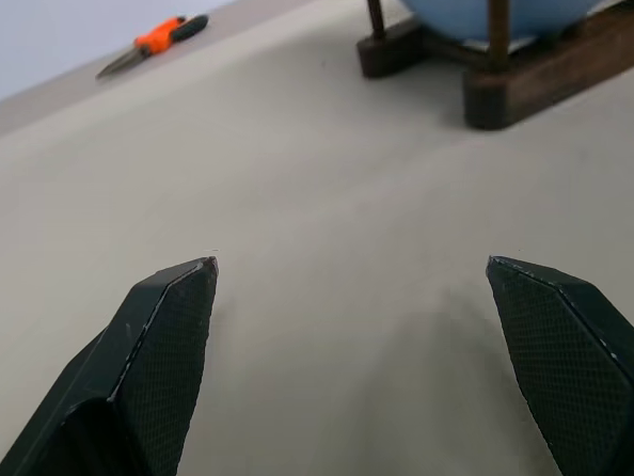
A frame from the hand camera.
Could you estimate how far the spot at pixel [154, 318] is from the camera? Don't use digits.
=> Seven centimetres.
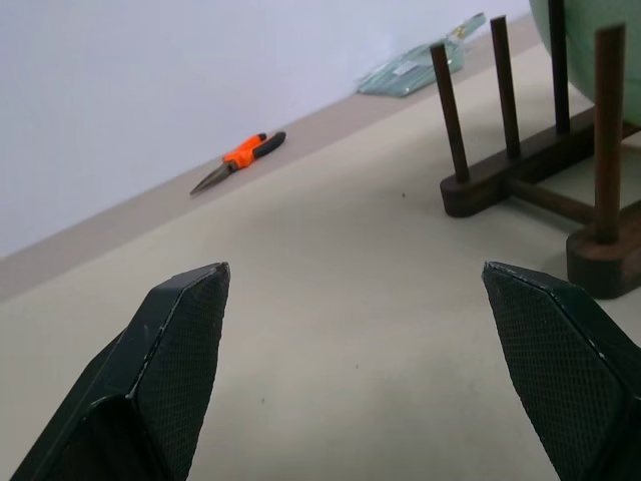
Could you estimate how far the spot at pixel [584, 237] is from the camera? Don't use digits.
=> Sixteen centimetres.
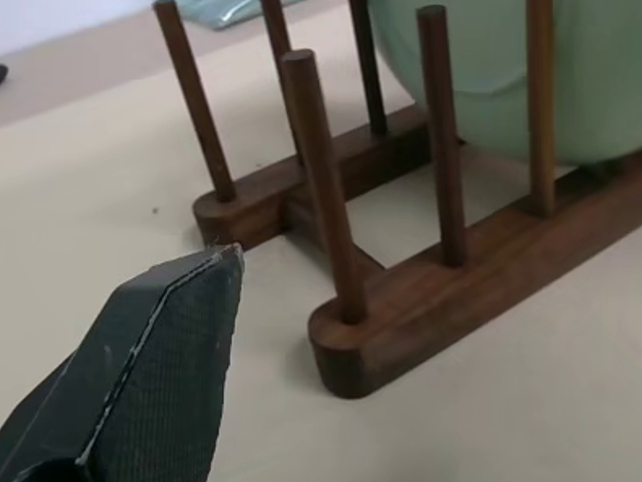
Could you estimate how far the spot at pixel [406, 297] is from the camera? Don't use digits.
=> Nineteen centimetres.
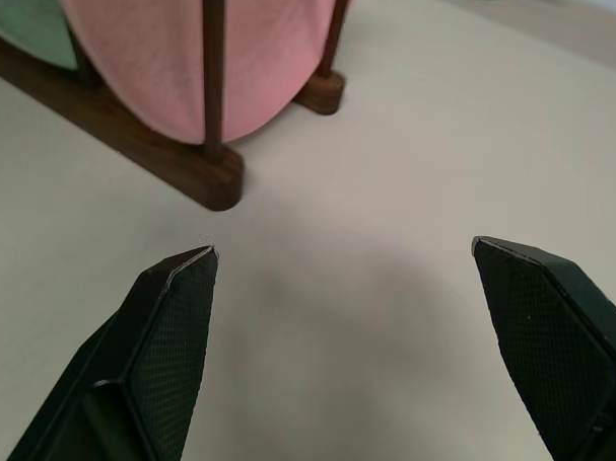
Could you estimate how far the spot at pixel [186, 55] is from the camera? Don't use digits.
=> Fifteen centimetres.
